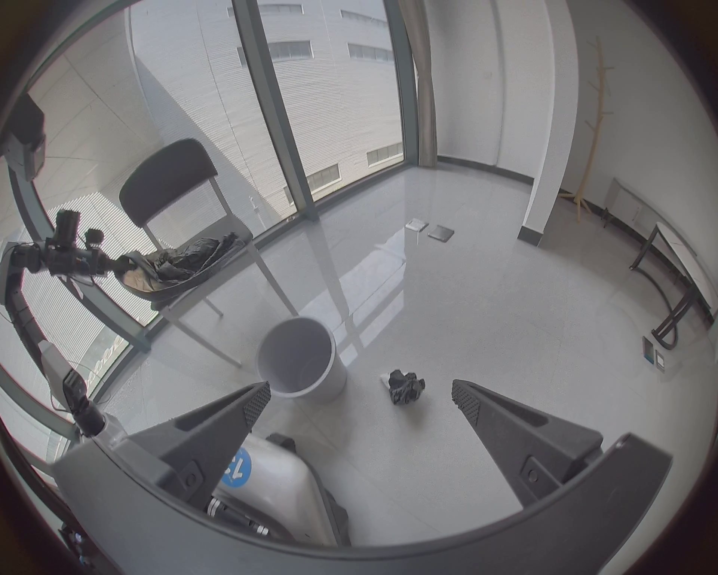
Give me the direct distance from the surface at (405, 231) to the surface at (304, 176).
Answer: It's about 76 centimeters.
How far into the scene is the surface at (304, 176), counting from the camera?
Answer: Depth: 115 centimeters.
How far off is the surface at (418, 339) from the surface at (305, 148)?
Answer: That's roughly 145 centimeters.
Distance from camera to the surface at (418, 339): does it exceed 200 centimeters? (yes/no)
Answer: no
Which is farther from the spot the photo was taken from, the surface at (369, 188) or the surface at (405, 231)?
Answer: Probably the surface at (369, 188).
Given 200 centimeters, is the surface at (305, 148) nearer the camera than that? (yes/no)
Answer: yes
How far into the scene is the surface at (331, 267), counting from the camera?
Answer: I'd estimate 102 centimeters.
